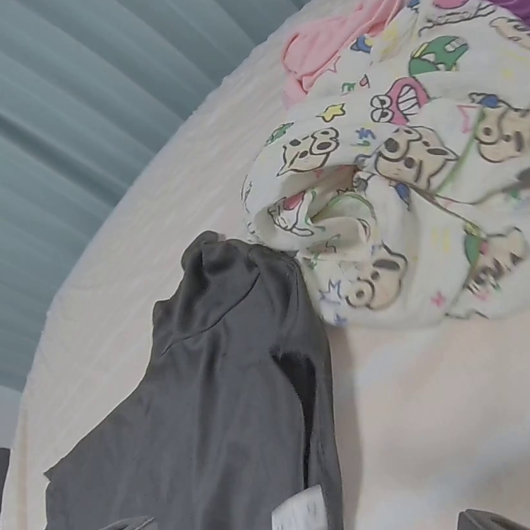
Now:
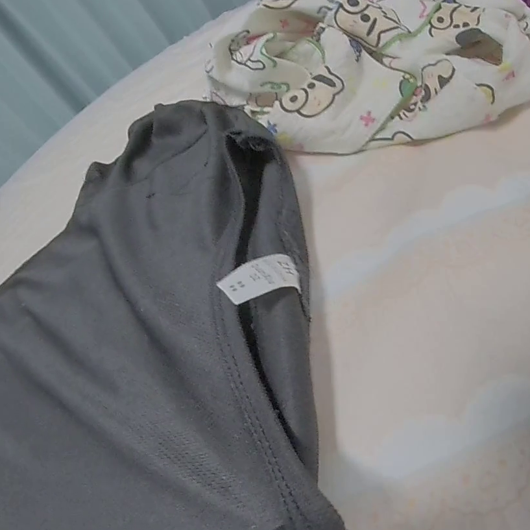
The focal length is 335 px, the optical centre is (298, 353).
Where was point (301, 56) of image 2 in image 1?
[347, 208]
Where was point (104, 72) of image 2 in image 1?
[123, 157]
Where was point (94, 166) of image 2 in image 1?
[157, 304]
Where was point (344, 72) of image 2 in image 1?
[404, 245]
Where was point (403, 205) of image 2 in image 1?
[491, 414]
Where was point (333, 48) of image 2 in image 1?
[384, 209]
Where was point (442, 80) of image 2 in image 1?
[515, 258]
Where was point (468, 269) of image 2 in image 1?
out of view
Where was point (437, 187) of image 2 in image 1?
[521, 388]
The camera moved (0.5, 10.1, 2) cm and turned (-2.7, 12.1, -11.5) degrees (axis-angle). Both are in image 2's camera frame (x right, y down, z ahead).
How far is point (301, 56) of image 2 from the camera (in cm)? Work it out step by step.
Match in image 1: (347, 208)
Lens distortion: too large to triangulate
Depth by eye ~ 17.7 cm
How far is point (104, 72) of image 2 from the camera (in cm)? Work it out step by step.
Match in image 1: (123, 157)
Lens distortion: too large to triangulate
Depth by eye ~ 97.9 cm
